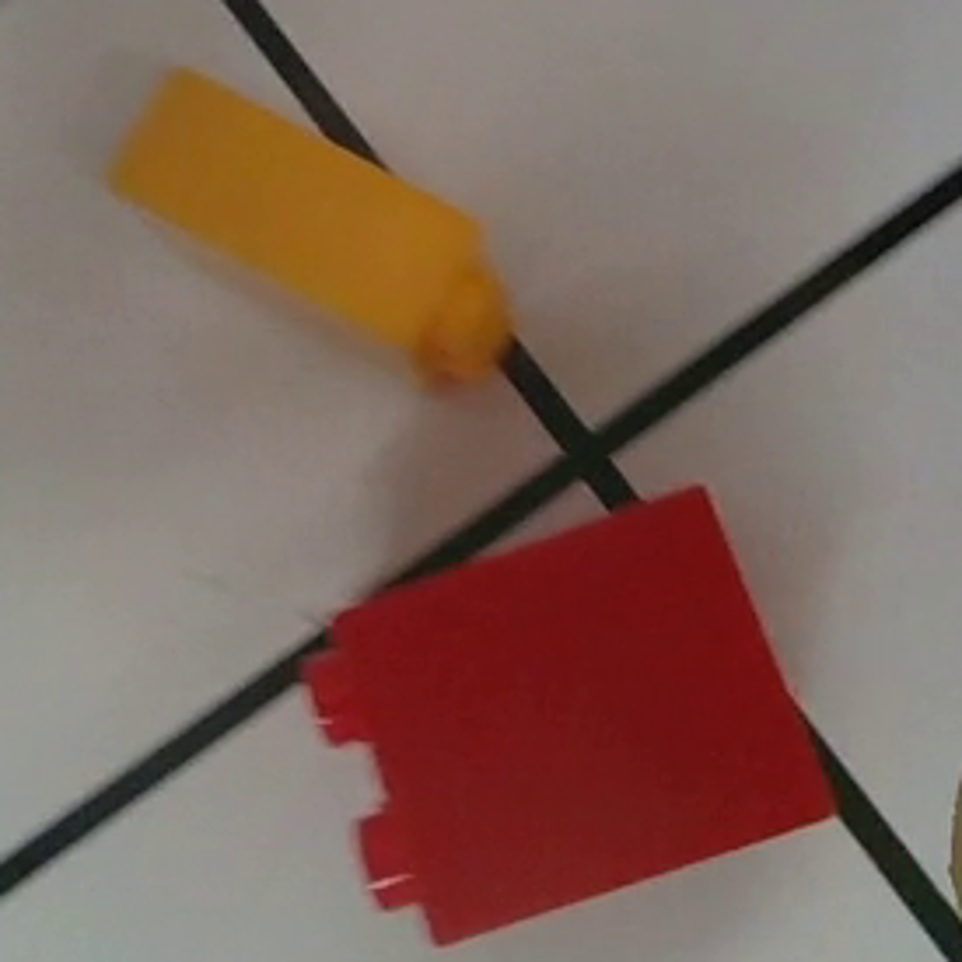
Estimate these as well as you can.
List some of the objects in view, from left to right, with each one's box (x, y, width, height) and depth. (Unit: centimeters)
orange toy block: [108, 70, 403, 315]; 14.3 cm
red toy block: [304, 490, 529, 455]; 12.7 cm

